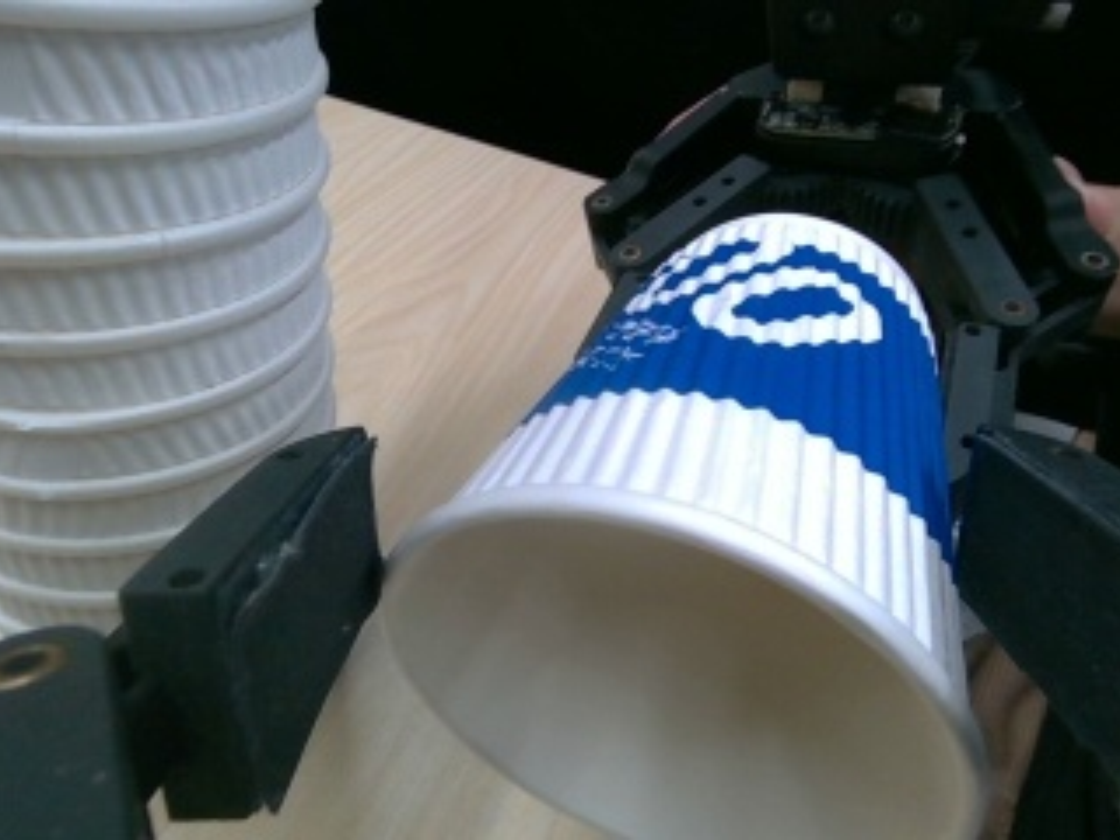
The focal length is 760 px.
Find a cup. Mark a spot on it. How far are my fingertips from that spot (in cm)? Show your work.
Where the fingertips would meet: pixel (664, 463), depth ≈ 11.2 cm
Cup: pixel (649, 691), depth ≈ 11.6 cm
Forward = object depth - fingertip depth = 11.6 - 11.2 = 0.4 cm
Right of the fingertips ≈ -0.2 cm
Down from the fingertips ≈ 3.5 cm
Total distance = √(forward² + right² + down²) = √(0.4² + (-0.2)² + 3.5²) = 3.5 cm
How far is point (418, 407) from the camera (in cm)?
30.4
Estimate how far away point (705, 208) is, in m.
0.180
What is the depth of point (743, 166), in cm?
18.8
